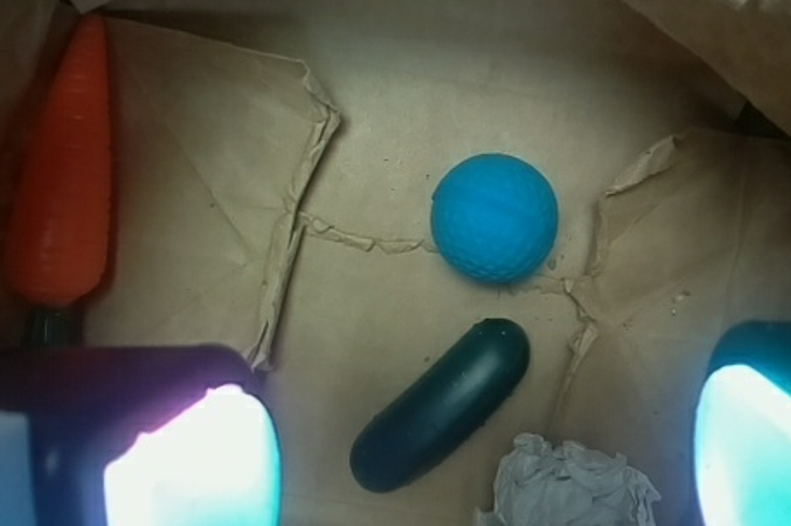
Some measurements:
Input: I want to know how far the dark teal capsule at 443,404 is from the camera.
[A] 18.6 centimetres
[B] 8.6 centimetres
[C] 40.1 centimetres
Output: [A]
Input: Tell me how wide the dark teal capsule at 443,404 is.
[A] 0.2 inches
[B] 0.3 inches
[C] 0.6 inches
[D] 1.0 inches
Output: [D]
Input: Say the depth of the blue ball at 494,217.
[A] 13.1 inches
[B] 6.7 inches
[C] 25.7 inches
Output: [B]
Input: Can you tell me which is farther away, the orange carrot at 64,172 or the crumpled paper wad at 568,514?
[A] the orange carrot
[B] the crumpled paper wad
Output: [A]
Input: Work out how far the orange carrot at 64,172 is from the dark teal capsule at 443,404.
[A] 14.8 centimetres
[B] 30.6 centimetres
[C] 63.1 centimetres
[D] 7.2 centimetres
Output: [A]
